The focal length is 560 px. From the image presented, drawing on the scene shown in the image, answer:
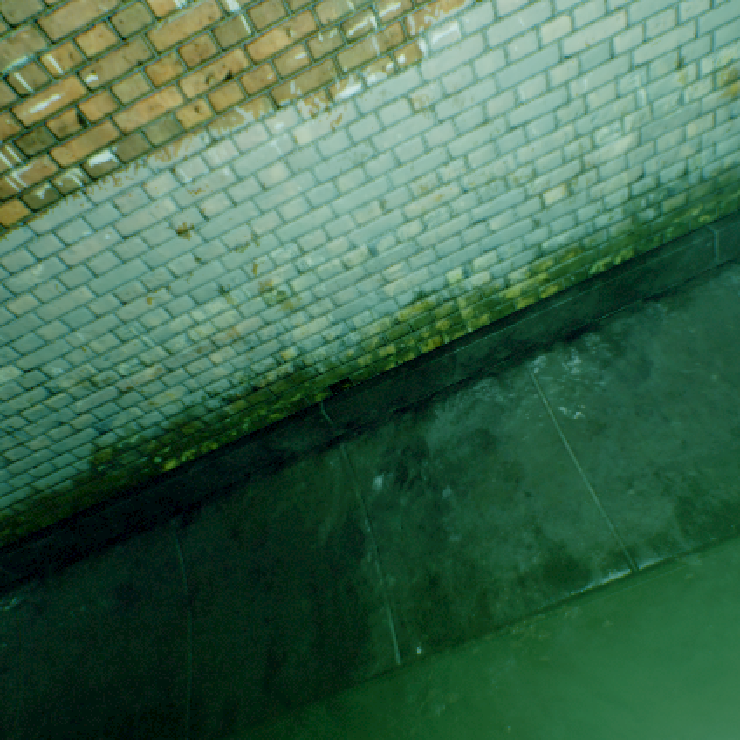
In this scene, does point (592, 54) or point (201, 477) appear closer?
point (592, 54)

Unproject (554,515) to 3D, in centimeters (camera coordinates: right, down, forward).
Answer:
(99, 79, 291)

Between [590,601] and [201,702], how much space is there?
7.16 ft

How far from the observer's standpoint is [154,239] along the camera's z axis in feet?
9.13

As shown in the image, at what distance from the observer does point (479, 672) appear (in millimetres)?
2674

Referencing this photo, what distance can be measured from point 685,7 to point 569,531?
251cm

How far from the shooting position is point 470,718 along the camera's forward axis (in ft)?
8.37

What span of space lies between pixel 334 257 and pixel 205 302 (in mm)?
724

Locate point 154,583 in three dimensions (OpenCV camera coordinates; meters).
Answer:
(-1.38, 1.38, 3.65)

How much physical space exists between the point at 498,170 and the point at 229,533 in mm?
2678

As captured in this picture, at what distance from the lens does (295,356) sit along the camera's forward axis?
333 centimetres

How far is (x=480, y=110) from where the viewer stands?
2.61 metres

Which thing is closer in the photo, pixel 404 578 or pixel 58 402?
pixel 404 578

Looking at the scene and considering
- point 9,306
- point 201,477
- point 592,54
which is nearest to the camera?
point 592,54

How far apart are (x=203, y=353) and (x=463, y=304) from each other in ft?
4.96

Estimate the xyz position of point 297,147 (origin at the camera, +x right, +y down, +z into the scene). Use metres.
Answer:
(-0.32, -1.01, 2.61)

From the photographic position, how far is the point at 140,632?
3.54 meters

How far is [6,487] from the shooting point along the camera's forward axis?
11.9 feet

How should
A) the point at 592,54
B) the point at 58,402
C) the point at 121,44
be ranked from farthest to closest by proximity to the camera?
1. the point at 58,402
2. the point at 592,54
3. the point at 121,44

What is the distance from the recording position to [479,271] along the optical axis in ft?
10.3

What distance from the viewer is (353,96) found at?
250 centimetres

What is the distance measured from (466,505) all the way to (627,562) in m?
0.90

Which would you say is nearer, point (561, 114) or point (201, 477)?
point (561, 114)
